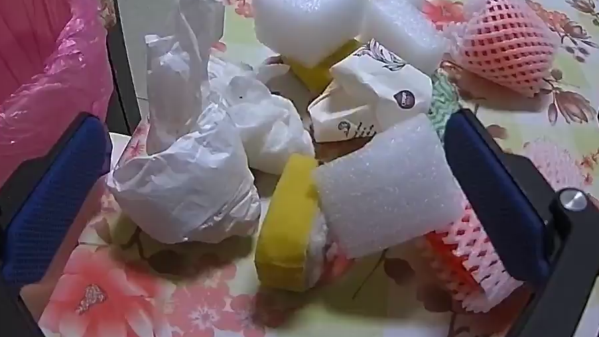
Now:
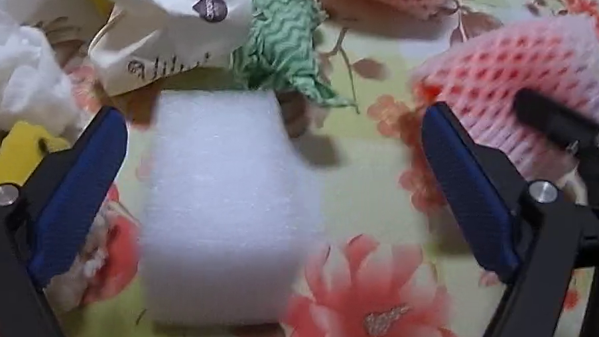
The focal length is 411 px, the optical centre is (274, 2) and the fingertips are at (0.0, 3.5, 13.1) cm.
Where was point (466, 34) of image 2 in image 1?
[559, 107]
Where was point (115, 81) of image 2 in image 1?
[324, 132]
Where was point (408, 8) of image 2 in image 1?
[520, 89]
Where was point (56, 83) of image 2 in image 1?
[302, 133]
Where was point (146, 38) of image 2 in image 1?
[356, 109]
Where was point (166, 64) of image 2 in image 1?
[365, 128]
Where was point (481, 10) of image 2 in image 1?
[569, 90]
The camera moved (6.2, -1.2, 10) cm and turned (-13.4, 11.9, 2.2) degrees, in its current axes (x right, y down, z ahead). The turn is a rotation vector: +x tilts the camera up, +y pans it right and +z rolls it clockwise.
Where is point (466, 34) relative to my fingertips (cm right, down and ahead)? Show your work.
Match in image 1: (559, 107)
Lens distortion: too large to triangulate
Depth by eye ≈ 26.2 cm
Right of the camera ≈ 13.3 cm
Down from the camera ≈ 2.2 cm
From the fingertips = (right, down, depth) − fingertips = (13.3, 2.2, 26.2) − (0.0, 3.5, 13.1) = (13.3, -1.3, 13.1) cm
If I closed now, would that point be between the fingertips? no
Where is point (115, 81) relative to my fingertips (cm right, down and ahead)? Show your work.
Match in image 1: (324, 132)
Lens distortion: too large to triangulate
Depth by eye ≈ 17.5 cm
Right of the camera ≈ -7.3 cm
Down from the camera ≈ 3.6 cm
From the fingertips = (right, down, depth) − fingertips = (-7.3, 3.6, 17.5) − (0.0, 3.5, 13.1) = (-7.3, 0.1, 4.4) cm
If I closed now, would that point be between the fingertips? no
